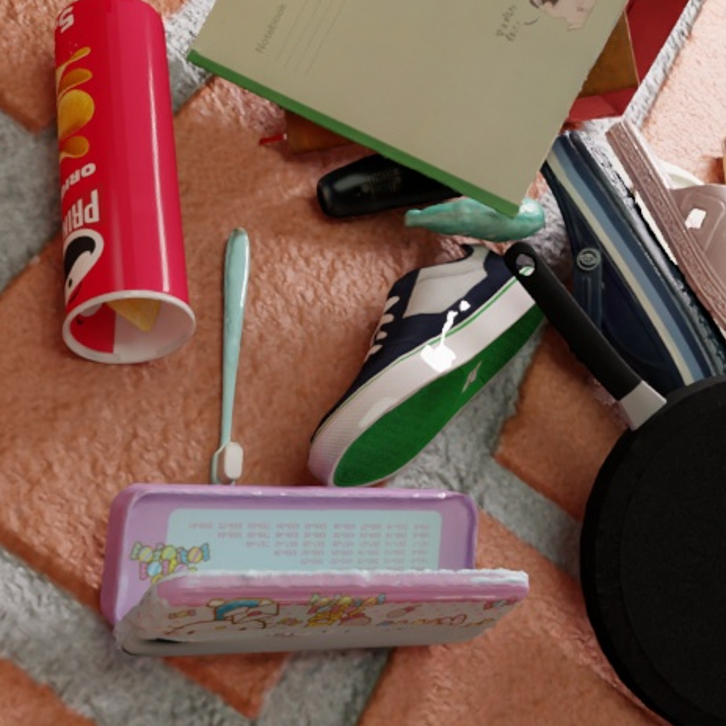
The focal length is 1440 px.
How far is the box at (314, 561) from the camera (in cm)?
74.1
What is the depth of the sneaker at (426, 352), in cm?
87.2
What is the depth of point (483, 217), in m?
0.944
